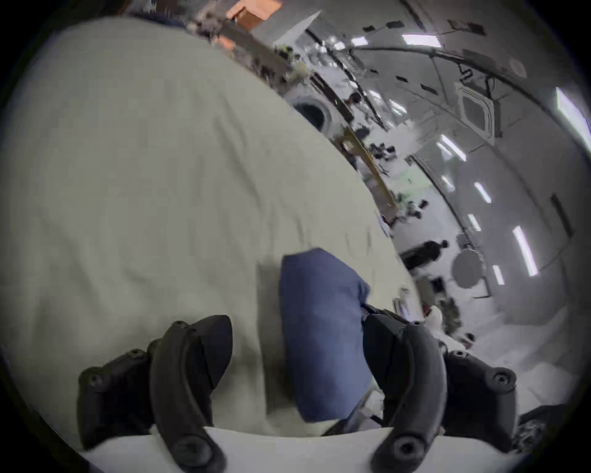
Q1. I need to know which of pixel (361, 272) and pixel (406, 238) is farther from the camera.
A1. pixel (406, 238)

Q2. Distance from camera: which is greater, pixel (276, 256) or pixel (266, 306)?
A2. pixel (276, 256)

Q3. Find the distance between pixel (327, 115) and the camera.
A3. around 50 inches

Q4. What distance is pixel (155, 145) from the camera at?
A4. around 5 inches

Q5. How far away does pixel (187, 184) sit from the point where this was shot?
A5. around 6 inches

